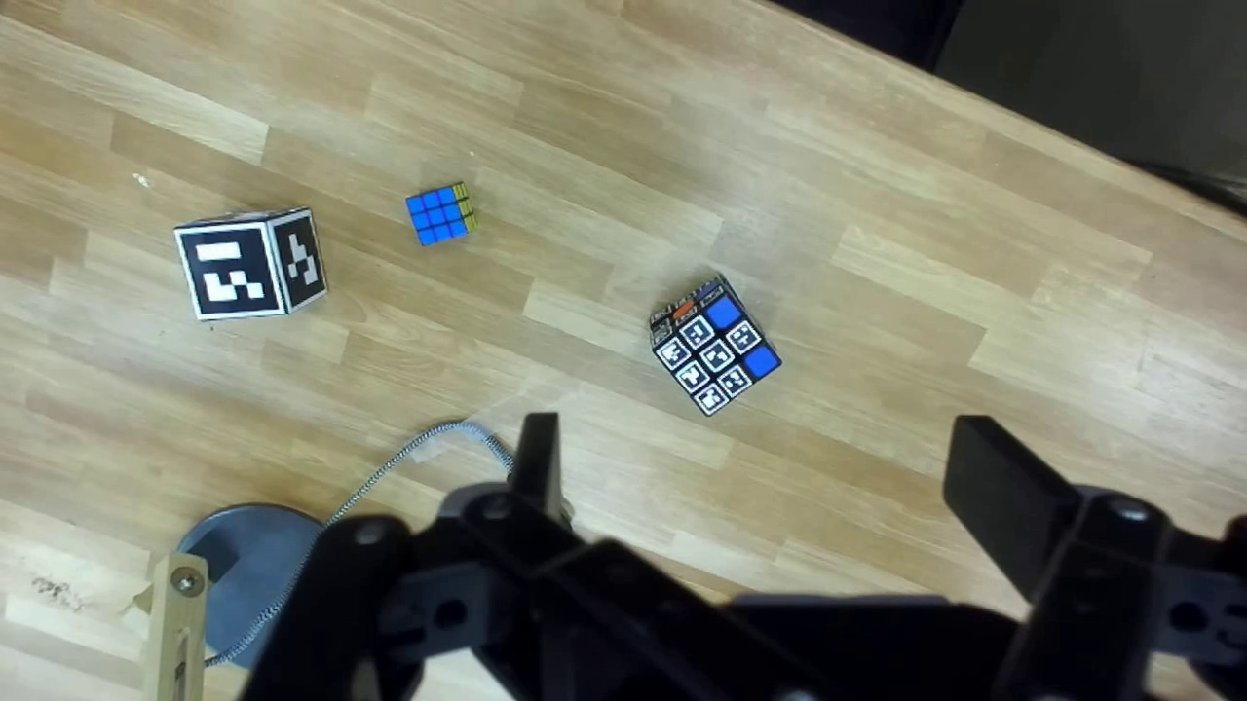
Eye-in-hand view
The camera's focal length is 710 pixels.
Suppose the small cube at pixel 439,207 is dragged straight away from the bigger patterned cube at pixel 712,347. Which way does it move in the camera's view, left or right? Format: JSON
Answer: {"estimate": "left"}
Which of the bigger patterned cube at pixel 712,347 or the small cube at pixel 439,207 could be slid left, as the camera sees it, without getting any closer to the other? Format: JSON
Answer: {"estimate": "the small cube"}
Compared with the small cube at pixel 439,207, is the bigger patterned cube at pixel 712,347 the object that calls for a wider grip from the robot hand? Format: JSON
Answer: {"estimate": "yes"}
